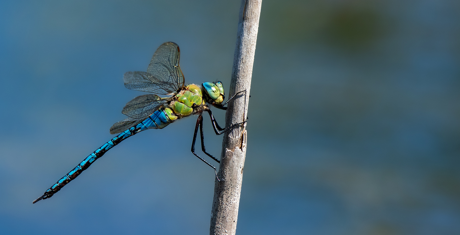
What's the straight distance from the point at 240,133 over to the dragonfly at pixel 159,108? [meters] Round it.
0.04
Checking: how far is the point at 205,98 from my camera right now? [meters] Round it.
0.12
Is the dragonfly or is the point at 248,17 the farther one from the camera?
dragonfly
